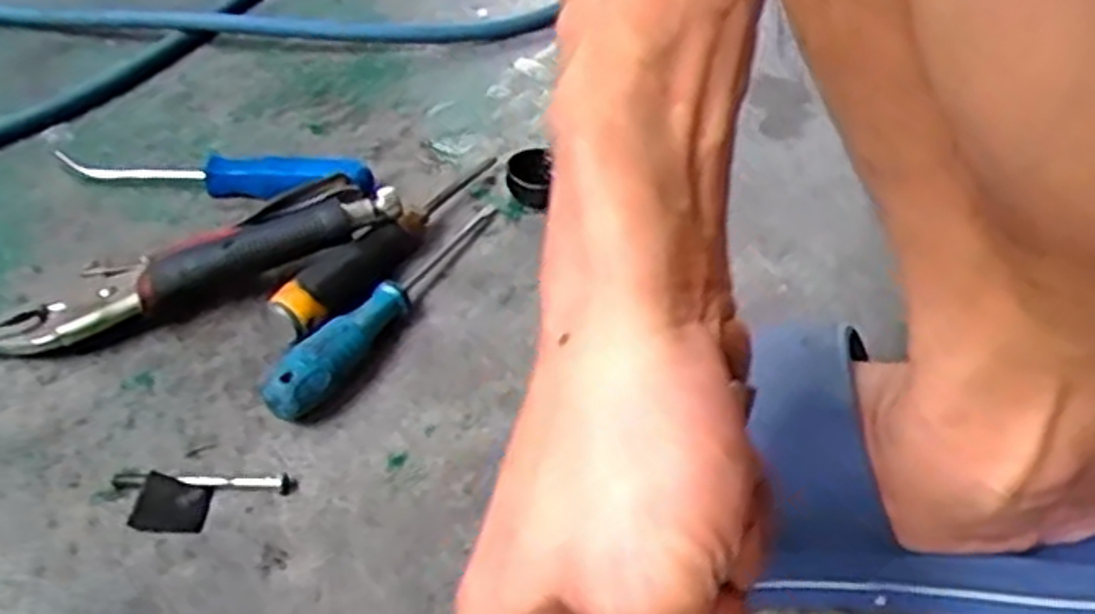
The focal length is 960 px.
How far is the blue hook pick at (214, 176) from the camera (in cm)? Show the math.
Edges: (77, 172), (375, 178)
True size parallel to the image plane ≈ 18.4 cm
Apparent size = √((375 - 77)² + (178 - 172)²) = 298 px
Distance from the camera = focal length · true size / apparent size = 960 · 18.4 / 298 = 59.3 cm
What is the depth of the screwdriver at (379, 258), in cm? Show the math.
Edges: (268, 309), (497, 160)
True size parallel to the image plane ≈ 15.6 cm
Apparent size = √((497 - 268)² + (309 - 160)²) = 273 px
Distance from the camera = focal length · true size / apparent size = 960 · 15.6 / 273 = 54.9 cm
